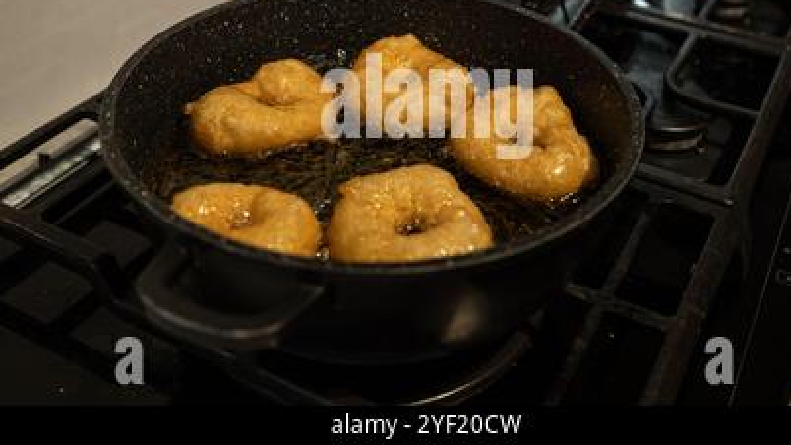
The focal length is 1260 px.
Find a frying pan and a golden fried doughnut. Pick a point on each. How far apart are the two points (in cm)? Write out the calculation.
Frying pan: at (333, 290), depth ≈ 59.4 cm
Golden fried doughnut: at (404, 219), depth ≈ 69.5 cm
Gap across the image ≈ 4.1 cm
Depth gap = 69.5 - 59.4 = 10.1 cm
Distance = √(gap across the image² + depth gap²) = √(4.1² + 10.1²) = 10.9 cm
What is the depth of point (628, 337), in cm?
72.9
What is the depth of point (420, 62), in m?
0.801
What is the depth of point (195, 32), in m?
0.759
